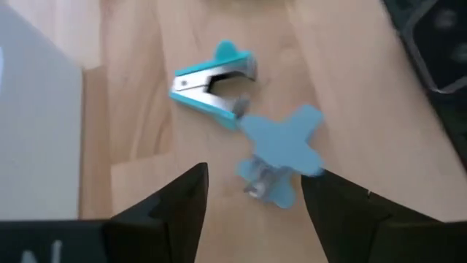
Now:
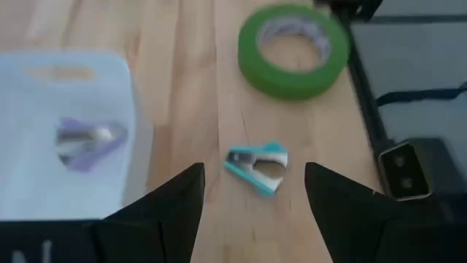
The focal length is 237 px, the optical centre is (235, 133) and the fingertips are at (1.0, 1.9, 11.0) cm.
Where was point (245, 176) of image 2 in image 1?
[199, 106]
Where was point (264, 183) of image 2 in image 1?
[224, 108]
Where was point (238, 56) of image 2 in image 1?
out of view
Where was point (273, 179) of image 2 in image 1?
[234, 99]
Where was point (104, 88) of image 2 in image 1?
out of view
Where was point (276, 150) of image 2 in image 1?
[233, 55]
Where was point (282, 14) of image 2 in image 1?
out of view
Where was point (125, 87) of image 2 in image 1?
out of view
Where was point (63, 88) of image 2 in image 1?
out of view
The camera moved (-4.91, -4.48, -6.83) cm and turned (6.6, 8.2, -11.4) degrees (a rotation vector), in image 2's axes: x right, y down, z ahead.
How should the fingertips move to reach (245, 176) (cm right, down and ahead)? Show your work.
Match in image 1: (199, 106)
Lens distortion: small
With the camera's turn undone = (199, 106) rotated by (-6.6, -8.2, 11.4) degrees = (167, 123)
Disparity in x = 167 − 245 = -78 px
Pixels from centre = 167 − 235 = -68 px
Depth = (focal length × move right − pixels from centre × move ahead) ÷ disparity = (237 × (-4.91) − (-68) × (-6.83)) ÷ (-78) = (-1163.67 − 464.44) ÷ (-78) = -1628.11 ÷ (-78) = 20.9 cm
Right of the camera = (x − centre x) × depth ÷ focal length = (245 − 235) × 20.9 ÷ 237 = 0.9 cm
Down from the camera = (y − centre y) × depth ÷ focal length = (176 − 133) × 20.9 ÷ 237 = 3.8 cm
From the fingertips = (right, down, depth) − fingertips = (0.9, 3.8, 20.9) − (1.0, 1.9, 11.0) = (-0.1, 1.9, 9.9) cm
If I closed now, would that point be between the fingertips? no
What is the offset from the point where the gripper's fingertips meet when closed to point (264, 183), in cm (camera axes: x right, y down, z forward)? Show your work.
Match in image 1: (224, 108)
Lens distortion: small
With the camera's turn undone = (224, 108) rotated by (-6.6, -8.2, 11.4) degrees = (192, 130)
Disparity in x = 192 − 264 = -72 px
Pixels from centre = 192 − 235 = -43 px
Depth = (focal length × move right − pixels from centre × move ahead) ÷ disparity = (237 × (-4.91) − (-43) × (-6.83)) ÷ (-72) = (-1163.67 − 293.69) ÷ (-72) = -1457.36 ÷ (-72) = 20.2 cm
Right of the camera = (x − centre x) × depth ÷ focal length = (264 − 235) × 20.2 ÷ 237 = 2.5 cm
Down from the camera = (y − centre y) × depth ÷ focal length = (183 − 133) × 20.2 ÷ 237 = 4.3 cm
From the fingertips = (right, down, depth) − fingertips = (2.5, 4.3, 20.2) − (1.0, 1.9, 11.0) = (1.5, 2.4, 9.2) cm
If I closed now, would that point be between the fingertips? no
